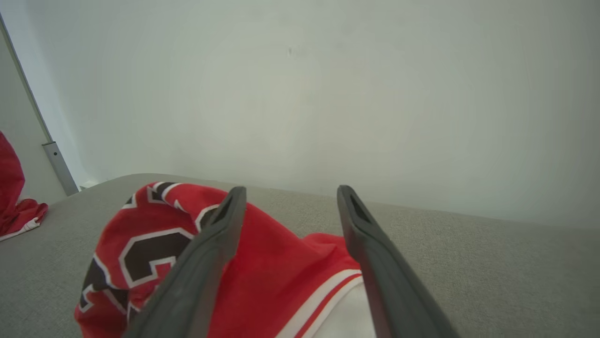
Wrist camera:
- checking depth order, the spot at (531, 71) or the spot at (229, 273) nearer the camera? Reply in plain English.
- The spot at (229, 273) is the nearer one.
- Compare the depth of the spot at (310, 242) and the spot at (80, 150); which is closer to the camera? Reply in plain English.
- The spot at (310, 242) is closer to the camera.
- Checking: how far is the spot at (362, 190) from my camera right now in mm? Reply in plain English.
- Around 494 millimetres.
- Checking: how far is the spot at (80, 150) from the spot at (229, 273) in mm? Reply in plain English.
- Looks like 1096 millimetres.
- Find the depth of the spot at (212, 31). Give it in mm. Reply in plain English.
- Estimated at 492 millimetres.
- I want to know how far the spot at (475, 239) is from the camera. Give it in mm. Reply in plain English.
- Roughly 255 millimetres.
